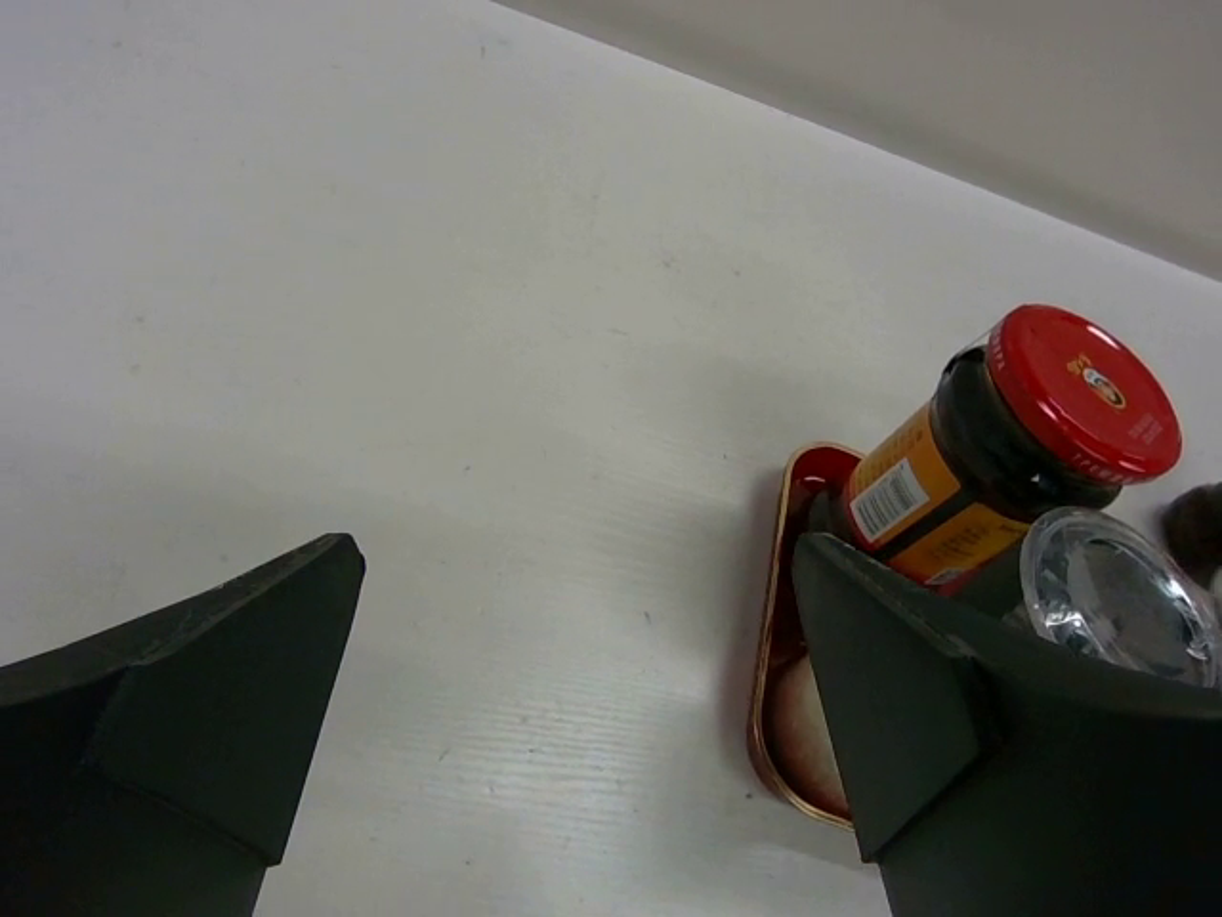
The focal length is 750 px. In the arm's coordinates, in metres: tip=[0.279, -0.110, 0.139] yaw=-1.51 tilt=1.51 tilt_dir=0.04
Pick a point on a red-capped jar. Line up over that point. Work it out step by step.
Red-capped jar: at (1045, 419)
Spot straight below the gripper: (452, 729)
Gap right in the image ≈ 0.138 m
Gap up in the image ≈ 0.063 m
Image right, in the arm's axes = (cos(yaw), sin(yaw)) = (cos(-1.51), sin(-1.51)) = (0.061, -0.998)
Image up, in the arm's axes = (-sin(yaw), cos(yaw)) = (0.998, 0.061)
Move = gap right × image right + gap up × image up = 0.138 × (0.061, -0.998) + 0.063 × (0.998, 0.061) = (0.071, -0.134) m
New position = tip + move = (0.279, -0.110) + (0.071, -0.134) = (0.350, -0.244) m
Length of the move = √(0.071² + (-0.134)²) = 0.152 m
Lined up before moving (within 0.02 m)? 0.152 ≥ 0.02, so no
